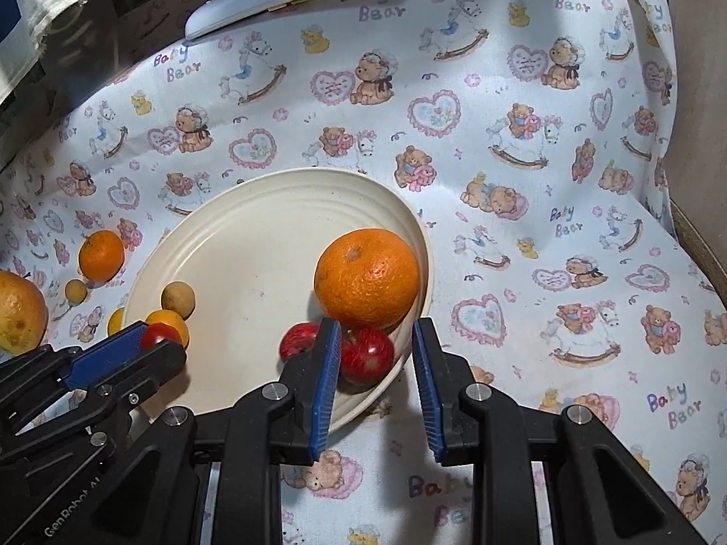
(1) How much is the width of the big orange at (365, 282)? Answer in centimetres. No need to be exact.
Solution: roughly 5 centimetres
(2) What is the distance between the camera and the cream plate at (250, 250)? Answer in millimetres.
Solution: roughly 216 millimetres
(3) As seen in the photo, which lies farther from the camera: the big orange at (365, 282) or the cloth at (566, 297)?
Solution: the cloth
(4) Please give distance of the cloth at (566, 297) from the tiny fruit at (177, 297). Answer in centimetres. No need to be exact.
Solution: roughly 24 centimetres
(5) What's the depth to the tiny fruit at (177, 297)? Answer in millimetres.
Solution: roughly 179 millimetres
